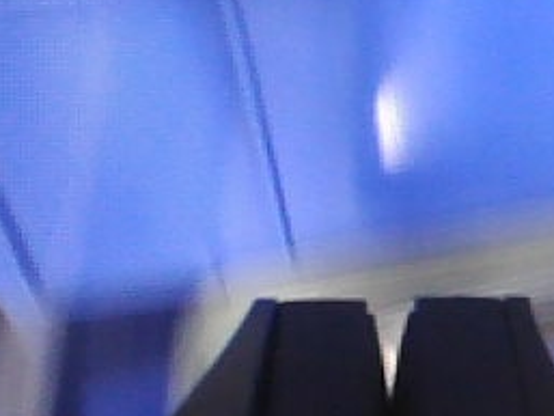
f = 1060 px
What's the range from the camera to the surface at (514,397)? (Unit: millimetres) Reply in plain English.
The camera is separated from the surface at (514,397) by 95 millimetres.
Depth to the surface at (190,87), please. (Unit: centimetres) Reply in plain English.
Along the camera's viewing axis, the surface at (190,87) is 31.6 centimetres out.
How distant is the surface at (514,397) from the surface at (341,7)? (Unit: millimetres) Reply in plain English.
The distance separating the surface at (341,7) and the surface at (514,397) is roughly 217 millimetres.
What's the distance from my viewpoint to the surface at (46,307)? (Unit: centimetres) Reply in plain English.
The z-distance from the camera to the surface at (46,307) is 38.6 centimetres.
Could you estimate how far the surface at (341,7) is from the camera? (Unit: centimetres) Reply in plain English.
The range from the camera to the surface at (341,7) is 29.9 centimetres.
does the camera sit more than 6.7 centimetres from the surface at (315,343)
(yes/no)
yes
